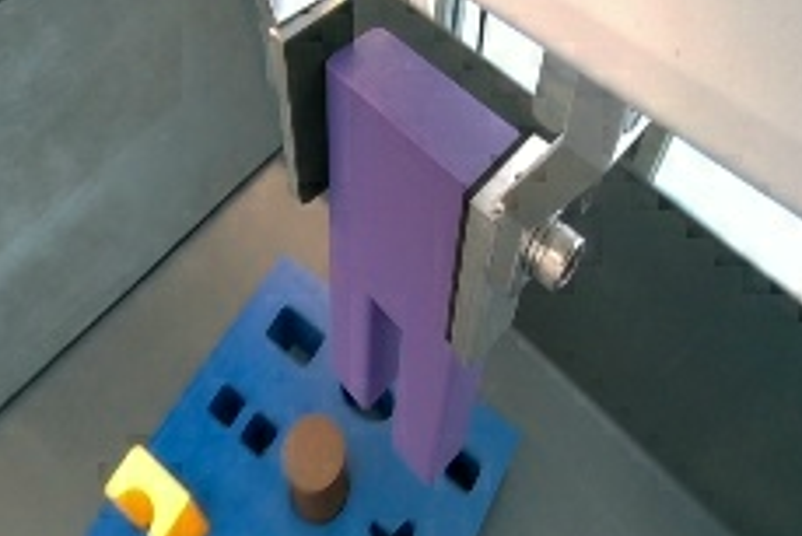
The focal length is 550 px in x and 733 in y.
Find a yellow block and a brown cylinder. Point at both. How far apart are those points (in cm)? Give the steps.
Yellow block: pixel (141, 488), depth ≈ 34.8 cm
Brown cylinder: pixel (313, 453), depth ≈ 35.3 cm
Difference in the image plane ≈ 11.0 cm
Depth difference = 35.3 − 34.8 = 0.5 cm
Total distance = √(difference in the image plane² + depth difference²) = √(11.0² + 0.5²) = 11.0 cm
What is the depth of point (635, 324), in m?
0.420
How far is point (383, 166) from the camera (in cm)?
13.5
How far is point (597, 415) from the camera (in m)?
0.471
